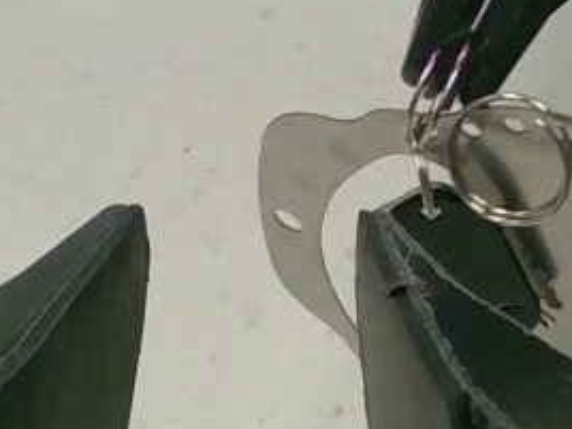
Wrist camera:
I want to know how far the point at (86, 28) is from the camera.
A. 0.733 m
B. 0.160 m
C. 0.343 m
A
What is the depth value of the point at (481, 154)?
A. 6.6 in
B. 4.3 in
A
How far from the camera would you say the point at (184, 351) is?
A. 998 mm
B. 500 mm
B
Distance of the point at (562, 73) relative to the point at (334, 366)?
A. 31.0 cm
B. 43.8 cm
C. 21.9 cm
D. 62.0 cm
C
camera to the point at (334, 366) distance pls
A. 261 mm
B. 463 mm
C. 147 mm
B
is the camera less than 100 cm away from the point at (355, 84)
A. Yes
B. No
A
